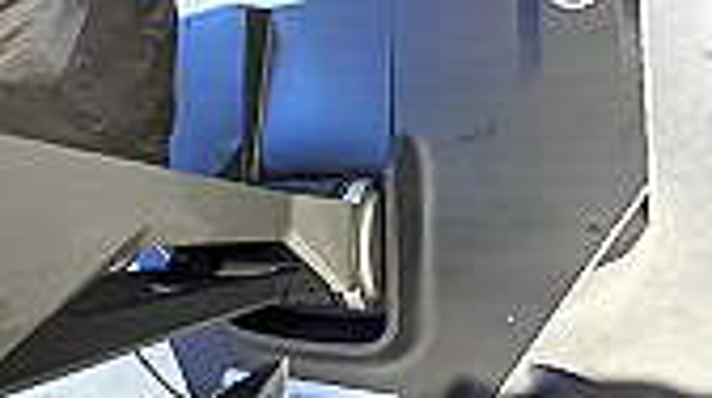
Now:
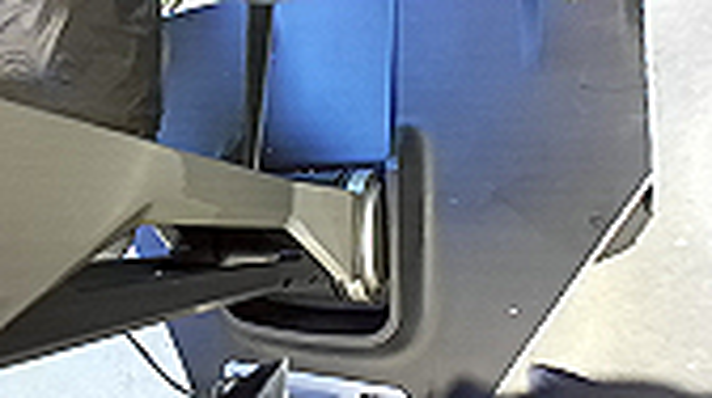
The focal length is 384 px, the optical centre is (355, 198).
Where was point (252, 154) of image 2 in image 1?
[249, 172]
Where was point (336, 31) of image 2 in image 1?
[306, 38]
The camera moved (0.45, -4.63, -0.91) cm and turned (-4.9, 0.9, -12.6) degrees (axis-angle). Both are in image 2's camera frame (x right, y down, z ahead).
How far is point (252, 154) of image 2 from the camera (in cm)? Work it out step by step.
In image 1: (249, 172)
Lens distortion: small
With the camera's turn undone = (249, 172) rotated by (4.9, -0.9, 12.6) degrees = (253, 115)
Shift in y = 115 - 154 = -39 px
Pixels from centre = 115 - 198 = -83 px
Depth = (focal length × move down - pixels from centre × move ahead) / shift = (384 × (-4.63) - (-83) × (-0.91)) / (-39) = (-1777.92 - 75.53) / (-39) = -1853.45 / (-39) = 47.5 cm
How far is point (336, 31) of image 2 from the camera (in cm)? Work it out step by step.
In image 1: (306, 38)
Lens distortion: small
With the camera's turn undone = (306, 38) rotated by (4.9, -0.9, 12.6) degrees = (339, -10)
Shift in y = -10 - 31 = -41 px
Pixels from centre = -10 - 198 = -208 px
Depth = (focal length × move down - pixels from centre × move ahead) / shift = (384 × (-4.63) - (-208) × (-0.91)) / (-41) = (-1777.92 - 189.28) / (-41) = -1967.2 / (-41) = 48.0 cm
